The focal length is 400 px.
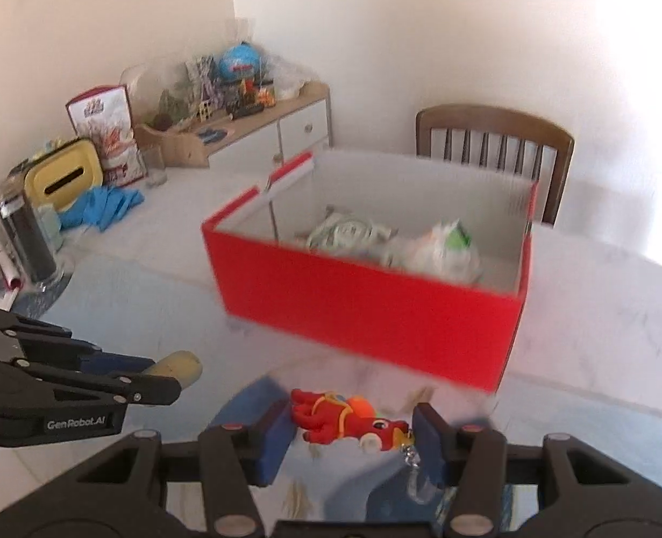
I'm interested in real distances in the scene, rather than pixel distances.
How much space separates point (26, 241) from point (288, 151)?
0.79m

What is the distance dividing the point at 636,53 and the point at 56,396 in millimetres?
1311

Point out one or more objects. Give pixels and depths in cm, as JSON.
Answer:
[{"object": "dark jar", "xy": [27, 240], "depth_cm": 46.2}, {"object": "red toy keychain", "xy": [347, 418], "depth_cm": 12.7}, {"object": "yellow bottle", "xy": [181, 367], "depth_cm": 23.5}, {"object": "yellow tin", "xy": [62, 179], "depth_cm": 66.9}, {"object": "wooden chair", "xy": [498, 138], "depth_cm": 106.5}, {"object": "open red box", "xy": [363, 300], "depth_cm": 30.7}]

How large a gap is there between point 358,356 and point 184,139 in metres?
0.69

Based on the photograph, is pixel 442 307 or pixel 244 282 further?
pixel 244 282

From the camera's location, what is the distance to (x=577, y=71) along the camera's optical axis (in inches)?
34.39

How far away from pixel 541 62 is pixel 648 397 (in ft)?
3.28

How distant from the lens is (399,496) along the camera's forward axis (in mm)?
244

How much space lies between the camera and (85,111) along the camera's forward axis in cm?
70.6

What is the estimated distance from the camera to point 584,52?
0.83 m

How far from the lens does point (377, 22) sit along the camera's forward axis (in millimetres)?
1057

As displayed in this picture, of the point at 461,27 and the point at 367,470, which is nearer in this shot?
the point at 367,470

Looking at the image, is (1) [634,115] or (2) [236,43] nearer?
(1) [634,115]

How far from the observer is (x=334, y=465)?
27.0 centimetres

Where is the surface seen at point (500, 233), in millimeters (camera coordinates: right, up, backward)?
(197, 46, -439)

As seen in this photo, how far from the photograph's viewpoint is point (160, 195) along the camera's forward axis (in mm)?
724

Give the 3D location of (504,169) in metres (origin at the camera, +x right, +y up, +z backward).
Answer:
(0.511, 0.310, -1.100)

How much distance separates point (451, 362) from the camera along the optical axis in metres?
0.31
